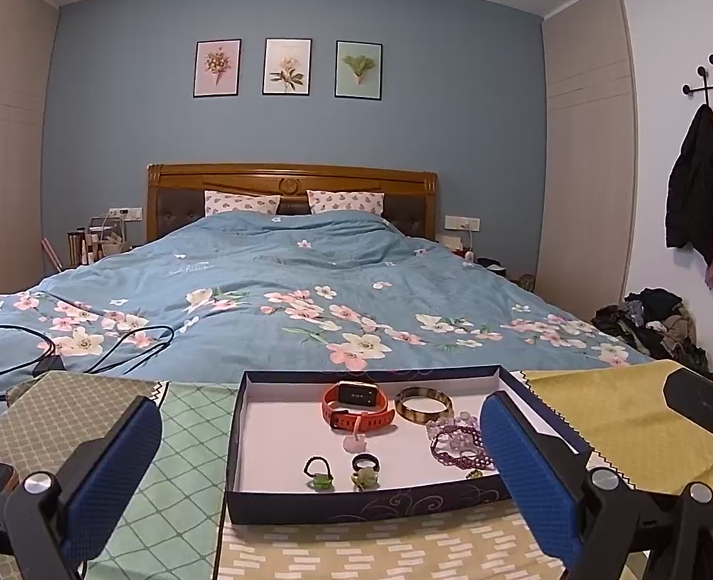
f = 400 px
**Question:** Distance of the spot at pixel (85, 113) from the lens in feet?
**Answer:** 6.8

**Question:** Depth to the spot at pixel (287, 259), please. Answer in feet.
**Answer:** 4.6

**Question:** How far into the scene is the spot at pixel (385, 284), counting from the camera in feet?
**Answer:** 4.4

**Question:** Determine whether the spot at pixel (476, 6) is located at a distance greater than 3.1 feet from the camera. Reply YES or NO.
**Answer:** YES.

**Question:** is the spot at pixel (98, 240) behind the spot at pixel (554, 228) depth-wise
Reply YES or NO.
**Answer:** NO.

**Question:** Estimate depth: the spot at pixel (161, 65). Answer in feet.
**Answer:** 6.8

